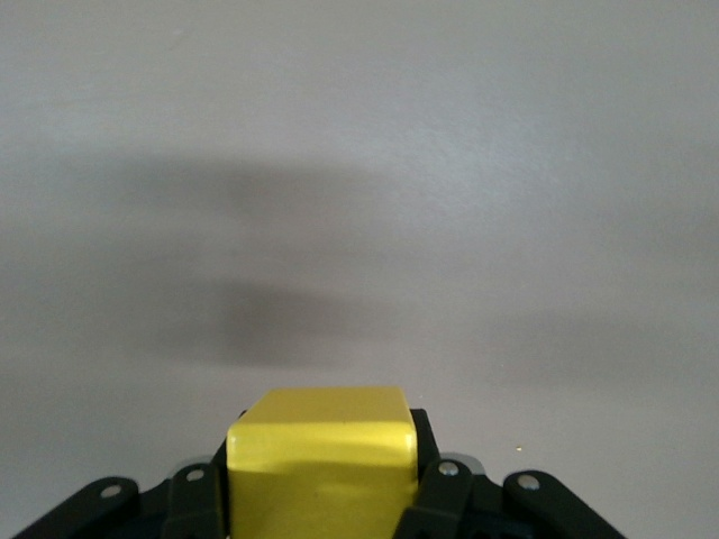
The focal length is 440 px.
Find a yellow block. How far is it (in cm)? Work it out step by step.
Pixel: (322, 459)
Opposite edges: (227, 463), (416, 463)
Size in pixels = 416 - 227 = 189 px
True size ~ 5.1 cm
Depth = focal length * true size / size in pixels = 440 * 5.1 / 189 = 11.9 cm
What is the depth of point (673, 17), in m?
0.267
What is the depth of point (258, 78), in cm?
27.1
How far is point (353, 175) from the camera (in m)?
0.285
